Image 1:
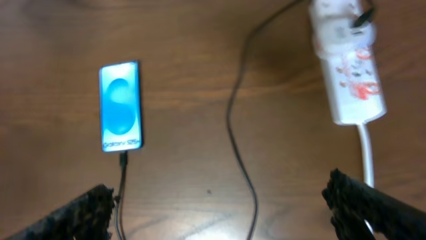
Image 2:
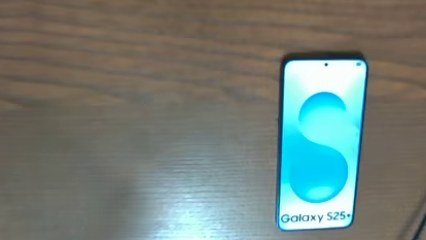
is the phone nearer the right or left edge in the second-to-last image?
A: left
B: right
A
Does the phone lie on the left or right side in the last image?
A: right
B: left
A
